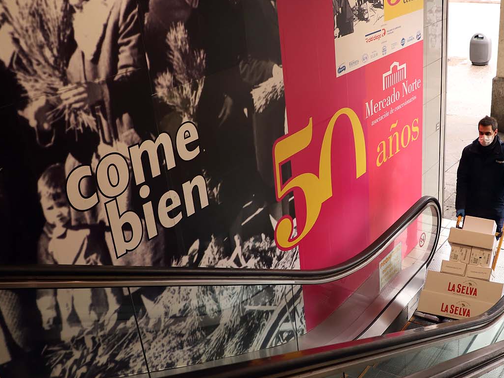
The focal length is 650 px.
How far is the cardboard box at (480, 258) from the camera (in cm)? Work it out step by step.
Edge pixels: (469, 255), (492, 259)
True size ≈ 20.3 cm
Size in the image = sqrt((492 - 469)^2 + (259 - 255)^2) = 23 px
Distance from the camera = focal length * true size / size in the image = 650 * 20.3 / 23 = 573.7 cm
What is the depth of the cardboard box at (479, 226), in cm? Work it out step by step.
Edge pixels: (463, 222), (496, 228)
True size ≈ 31.8 cm
Size in the image = sqrt((496 - 463)^2 + (228 - 222)^2) = 34 px
Distance from the camera = focal length * true size / size in the image = 650 * 31.8 / 34 = 607.9 cm
